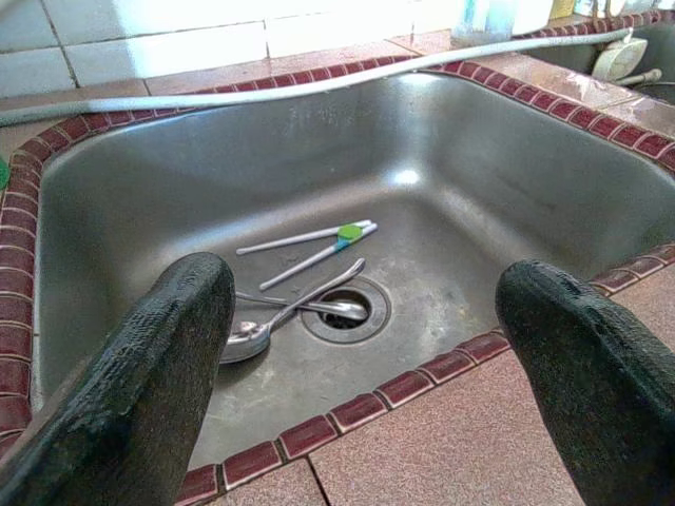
### The utensil at (349, 233) is how far from the camera? [inches]
18.1

### From the utensil at (349, 233), how far is the surface at (264, 267)? [inches]
3.9

### The surface at (456, 113) — depth? [inches]
17.5

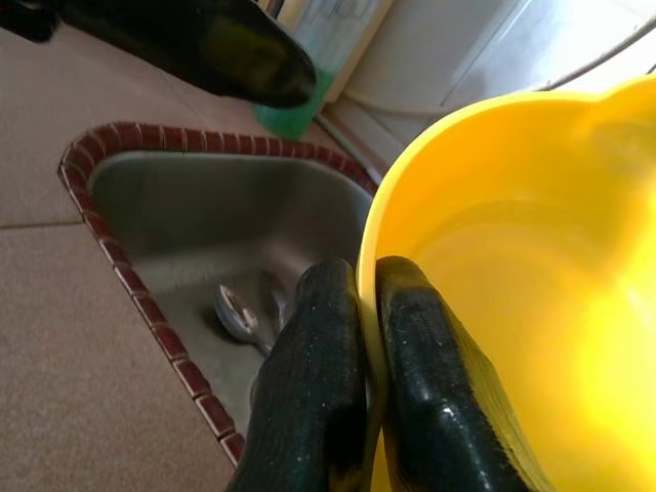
### The yellow bowl at (533, 257) is how far from the camera? [inches]
5.3

### From the yellow bowl at (533, 257), how far is the surface at (342, 293)? [inches]
3.6

### The surface at (484, 116) — depth? [inches]
3.9

